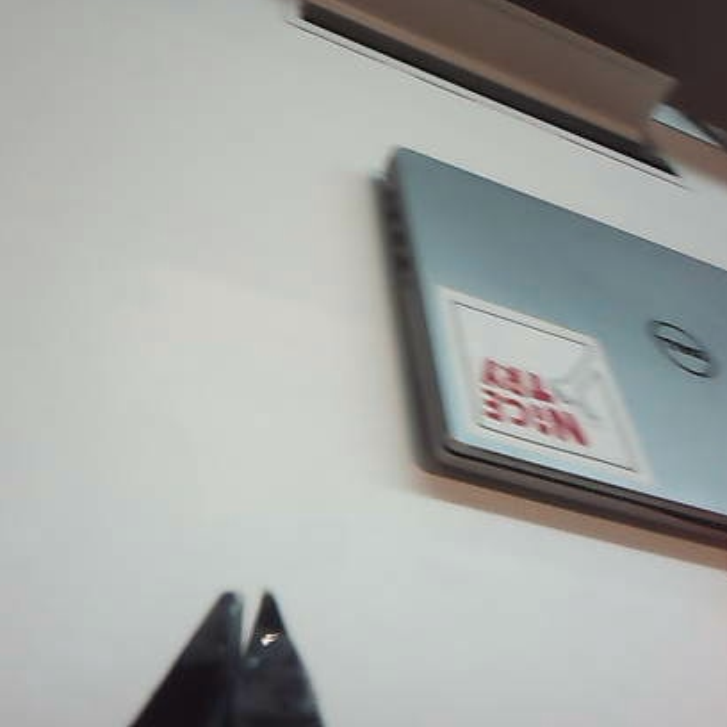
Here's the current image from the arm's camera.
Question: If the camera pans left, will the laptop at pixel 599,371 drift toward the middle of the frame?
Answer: no

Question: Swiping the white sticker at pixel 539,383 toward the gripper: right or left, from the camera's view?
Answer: left

